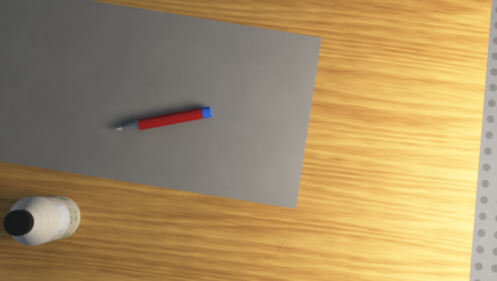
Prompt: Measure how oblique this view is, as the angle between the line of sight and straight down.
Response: About 6°.

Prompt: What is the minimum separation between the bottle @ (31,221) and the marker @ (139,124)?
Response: About 11.7 cm.

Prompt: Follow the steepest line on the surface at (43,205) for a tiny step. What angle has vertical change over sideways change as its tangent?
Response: About 60°.

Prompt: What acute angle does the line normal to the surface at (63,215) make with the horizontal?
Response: About 0°.

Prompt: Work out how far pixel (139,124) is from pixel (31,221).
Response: About 20.2 cm.

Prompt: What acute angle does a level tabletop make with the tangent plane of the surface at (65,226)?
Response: About 90°.

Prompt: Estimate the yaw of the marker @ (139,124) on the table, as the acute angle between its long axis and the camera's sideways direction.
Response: About 11°.

